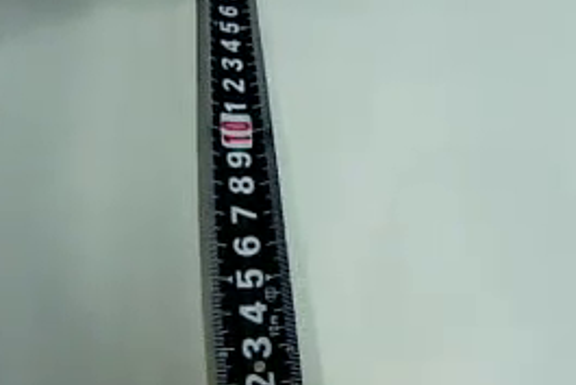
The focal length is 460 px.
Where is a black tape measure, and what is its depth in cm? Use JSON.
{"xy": [251, 329], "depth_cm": 12.2}
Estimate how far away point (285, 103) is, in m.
0.167
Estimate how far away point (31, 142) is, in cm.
17.0
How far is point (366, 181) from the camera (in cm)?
15.2
